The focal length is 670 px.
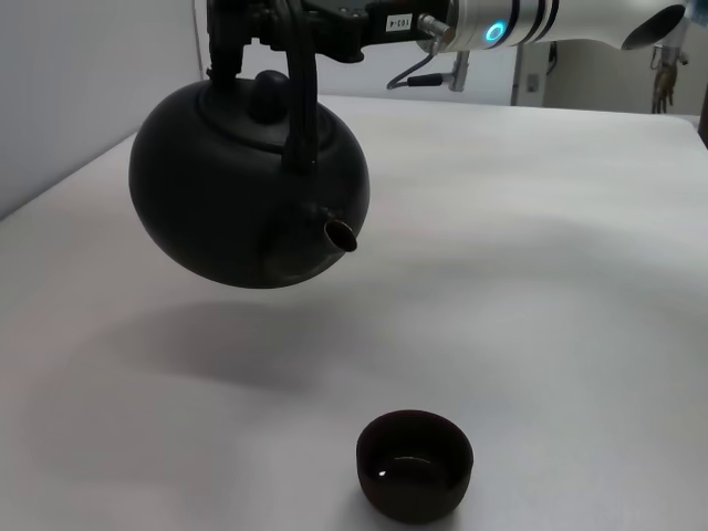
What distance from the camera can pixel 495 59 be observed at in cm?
81.0

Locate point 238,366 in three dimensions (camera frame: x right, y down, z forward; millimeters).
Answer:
(-64, 58, 398)

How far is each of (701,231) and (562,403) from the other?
0.255 metres

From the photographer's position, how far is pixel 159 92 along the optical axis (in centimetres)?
79.8

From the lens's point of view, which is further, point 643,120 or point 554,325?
point 643,120

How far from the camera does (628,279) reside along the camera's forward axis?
477mm

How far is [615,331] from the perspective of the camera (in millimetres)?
423

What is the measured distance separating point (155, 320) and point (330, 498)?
18.7 centimetres

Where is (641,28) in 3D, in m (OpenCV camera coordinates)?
(0.196, -0.160, 0.453)

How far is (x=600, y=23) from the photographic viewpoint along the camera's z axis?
0.445 meters

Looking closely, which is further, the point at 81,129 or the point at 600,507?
the point at 81,129

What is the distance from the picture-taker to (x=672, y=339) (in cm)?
41.6

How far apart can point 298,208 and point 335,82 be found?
0.591 metres

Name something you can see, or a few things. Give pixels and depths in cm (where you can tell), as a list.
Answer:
- arched hoop (300, 100)
- cup (415, 462): 32.5 cm

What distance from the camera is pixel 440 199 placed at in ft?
1.951

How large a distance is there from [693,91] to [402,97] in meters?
2.121

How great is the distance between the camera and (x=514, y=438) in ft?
1.133
